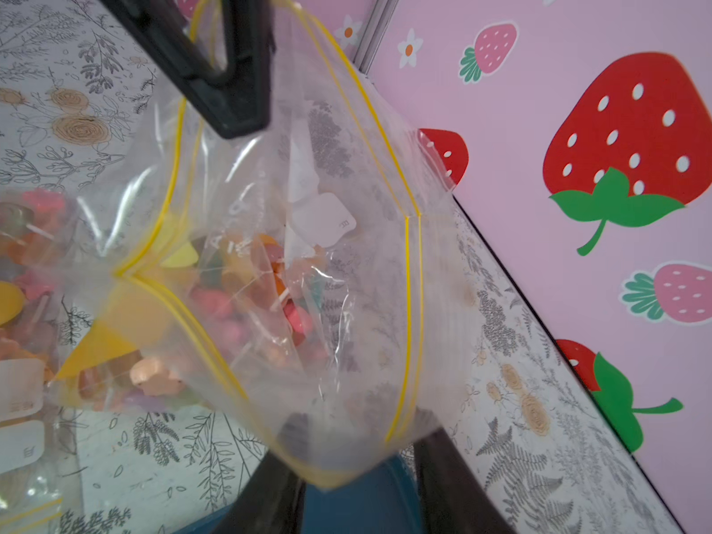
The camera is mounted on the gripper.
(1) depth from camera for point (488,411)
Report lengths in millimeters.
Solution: Maybe 307 mm.
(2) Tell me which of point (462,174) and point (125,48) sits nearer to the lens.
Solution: Point (125,48) is nearer the lens.
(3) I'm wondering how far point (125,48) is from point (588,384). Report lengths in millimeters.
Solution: 735 mm
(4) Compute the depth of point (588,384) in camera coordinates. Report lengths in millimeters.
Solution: Maybe 431 mm.
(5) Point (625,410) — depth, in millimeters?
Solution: It's 400 mm away.
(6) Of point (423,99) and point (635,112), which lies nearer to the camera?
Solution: That would be point (635,112).
